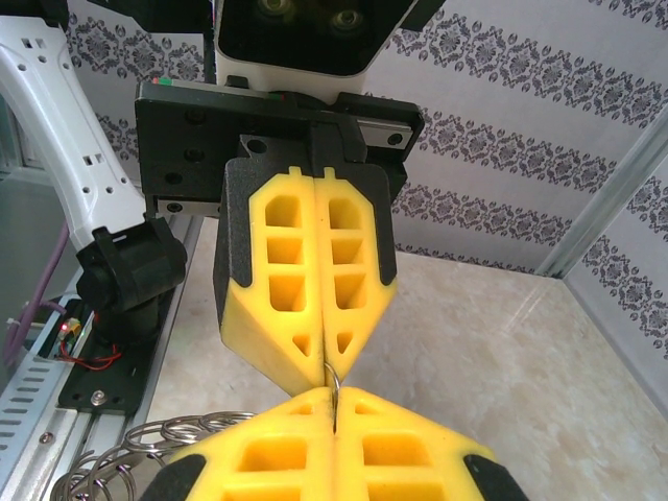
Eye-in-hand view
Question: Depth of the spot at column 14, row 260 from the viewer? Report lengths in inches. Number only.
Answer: 19.3

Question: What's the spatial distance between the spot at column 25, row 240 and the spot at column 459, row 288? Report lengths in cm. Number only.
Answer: 64.7

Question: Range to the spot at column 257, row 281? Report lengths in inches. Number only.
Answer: 4.3

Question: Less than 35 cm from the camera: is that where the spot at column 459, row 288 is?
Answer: No.

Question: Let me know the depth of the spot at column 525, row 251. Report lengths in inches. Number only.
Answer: 34.3

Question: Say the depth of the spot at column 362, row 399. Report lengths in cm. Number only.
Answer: 8.4

